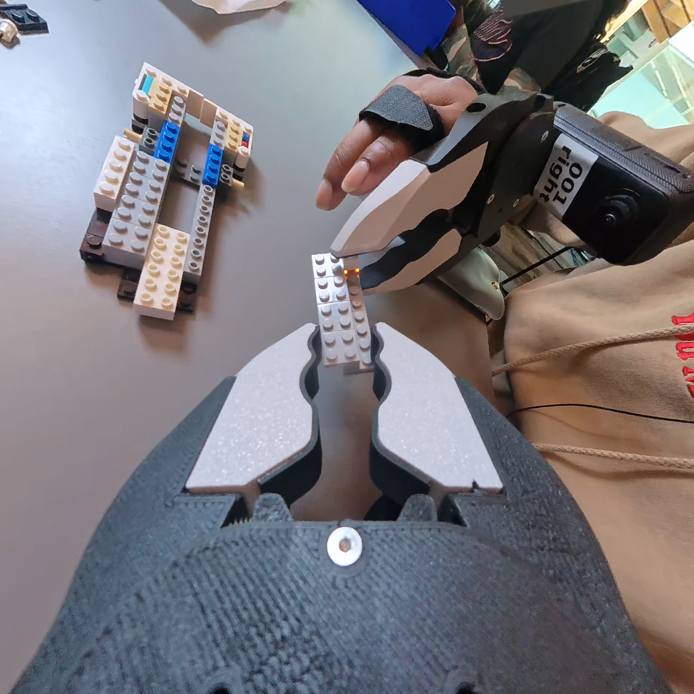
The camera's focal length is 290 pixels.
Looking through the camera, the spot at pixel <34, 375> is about 11 centimetres away.
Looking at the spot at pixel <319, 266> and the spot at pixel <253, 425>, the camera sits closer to the spot at pixel <253, 425>.
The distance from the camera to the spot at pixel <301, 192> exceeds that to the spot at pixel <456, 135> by 11 centimetres.
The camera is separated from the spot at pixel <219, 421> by 8 centimetres.
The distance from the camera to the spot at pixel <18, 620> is 9 centimetres.
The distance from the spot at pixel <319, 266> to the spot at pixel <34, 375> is 12 centimetres.
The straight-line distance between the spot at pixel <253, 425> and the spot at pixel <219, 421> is 1 centimetre.
